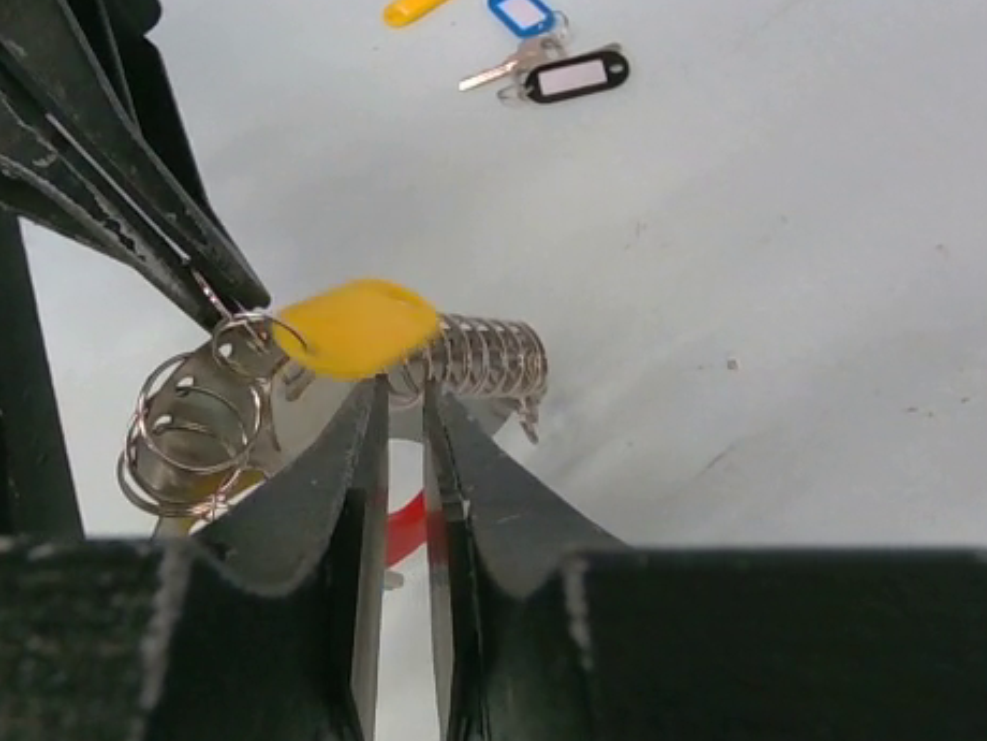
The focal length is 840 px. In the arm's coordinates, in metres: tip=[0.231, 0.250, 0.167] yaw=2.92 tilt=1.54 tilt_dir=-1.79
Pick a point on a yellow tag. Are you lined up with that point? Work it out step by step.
Yellow tag: pixel (370, 323)
Going straight down, the gripper lands at: (535, 635)
Offset right in the picture ≈ -0.011 m
Offset up in the picture ≈ 0.025 m
Picture right, in the arm's axes = (cos(yaw), sin(yaw)) = (cos(2.92), sin(2.92)) = (-0.976, 0.220)
Picture up, in the arm's axes = (-sin(yaw), cos(yaw)) = (-0.220, -0.976)
Move = offset right × picture right + offset up × picture up = -0.011 × (-0.976, 0.220) + 0.025 × (-0.220, -0.976) = (0.005, -0.027) m
Goal = tip + move = (0.231, 0.250) + (0.005, -0.027) = (0.236, 0.223) m
Distance to move = √(0.005² + (-0.027)²) = 0.027 m
Lined up (within 0.02 m)? 0.027 ≥ 0.02, so no
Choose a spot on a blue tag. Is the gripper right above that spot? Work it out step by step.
Blue tag: pixel (518, 7)
Going straight down, the gripper lands at: (535, 635)
Offset right in the picture ≈ 0.022 m, ignoring height (the point only appears left of the landing spot because of the viewpoint)
Offset up in the picture ≈ 0.306 m
Picture right, in the arm's axes = (cos(yaw), sin(yaw)) = (cos(2.92), sin(2.92)) = (-0.976, 0.220)
Picture up, in the arm's axes = (-sin(yaw), cos(yaw)) = (-0.220, -0.976)
Move = offset right × picture right + offset up × picture up = 0.022 × (-0.976, 0.220) + 0.306 × (-0.220, -0.976) = (-0.089, -0.294) m
Goal = tip + move = (0.231, 0.250) + (-0.089, -0.294) = (0.142, -0.044) m
Distance to move = √((-0.089)² + (-0.294)²) = 0.307 m
Lined up (within 0.02 m)? 0.307 ≥ 0.02, so no
